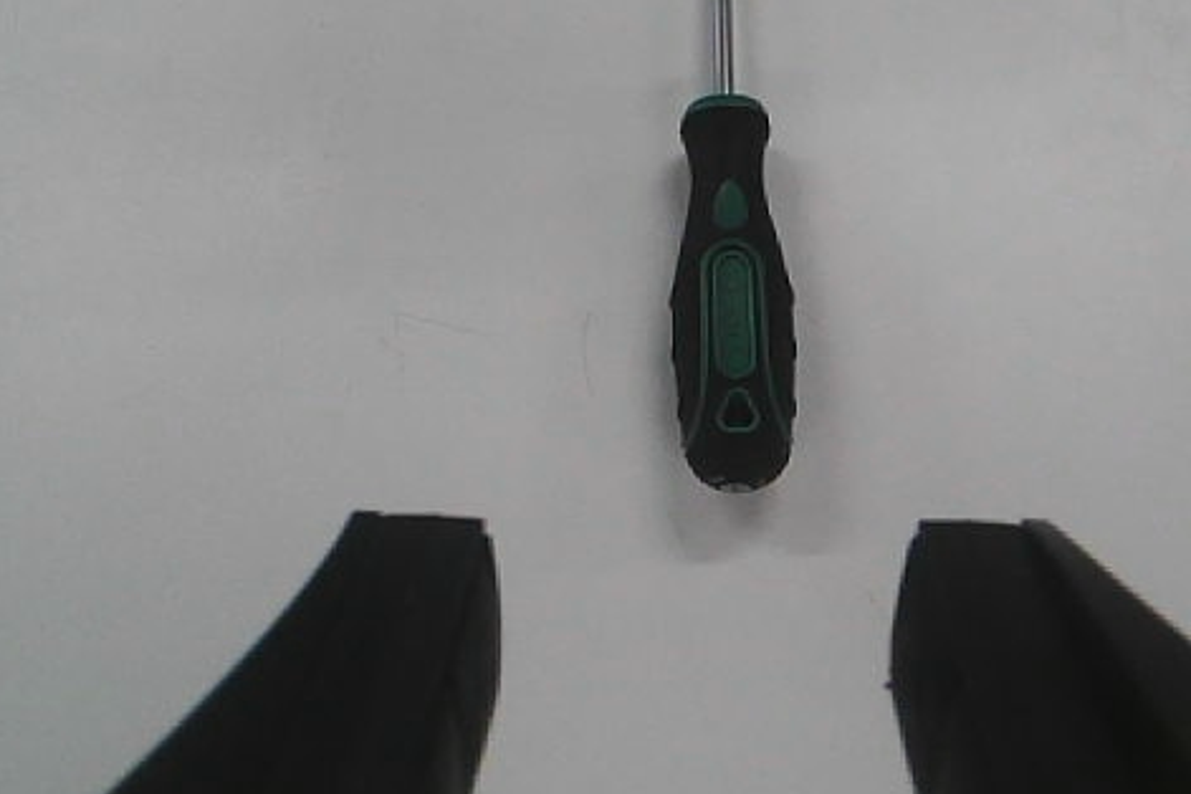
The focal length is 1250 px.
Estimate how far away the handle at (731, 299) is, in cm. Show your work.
Physical size: about 10.7 cm
Opposite edges: (722, 94), (740, 488)
Apparent size = sqrt((740 - 722)^2 + (488 - 94)^2) = 394 px
Distance = focal length * physical size / apparent size = 1250 * 10.7 / 394 = 33.9 cm
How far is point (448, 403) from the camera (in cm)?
33.2
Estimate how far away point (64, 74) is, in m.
0.379
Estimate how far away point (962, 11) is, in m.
0.375
